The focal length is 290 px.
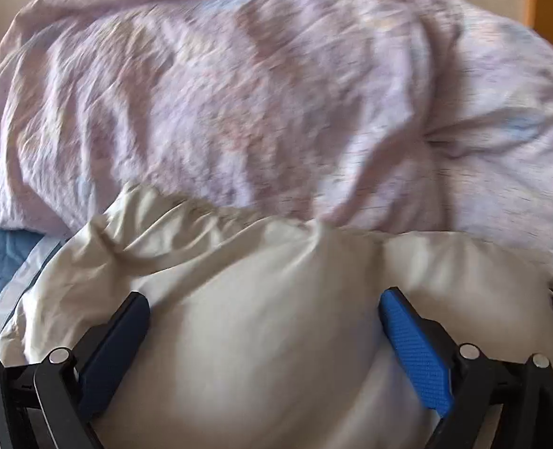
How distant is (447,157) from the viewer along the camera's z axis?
28.1 centimetres

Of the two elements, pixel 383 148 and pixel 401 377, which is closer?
pixel 401 377

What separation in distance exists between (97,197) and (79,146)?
50 mm

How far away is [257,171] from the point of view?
0.217 metres

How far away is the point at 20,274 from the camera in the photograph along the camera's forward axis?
20.6 cm

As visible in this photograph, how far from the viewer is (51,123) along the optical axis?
20.0 centimetres

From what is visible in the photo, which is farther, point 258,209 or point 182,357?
point 258,209

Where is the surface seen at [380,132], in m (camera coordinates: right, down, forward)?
(0.088, -0.076, 0.224)

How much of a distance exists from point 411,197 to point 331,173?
79 millimetres

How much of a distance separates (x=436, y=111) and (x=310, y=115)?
173 mm

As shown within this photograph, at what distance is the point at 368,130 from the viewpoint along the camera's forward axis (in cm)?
22.6

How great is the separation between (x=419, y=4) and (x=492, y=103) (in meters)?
0.135

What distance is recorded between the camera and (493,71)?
22.1cm

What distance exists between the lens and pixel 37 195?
214 mm

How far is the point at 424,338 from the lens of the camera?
0.081m

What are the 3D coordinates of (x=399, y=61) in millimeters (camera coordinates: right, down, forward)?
(112, -144, 213)

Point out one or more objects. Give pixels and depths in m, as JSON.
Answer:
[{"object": "crumpled pink floral duvet", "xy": [243, 92], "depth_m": 0.206}, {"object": "cream padded jacket", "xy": [266, 352], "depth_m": 0.096}]
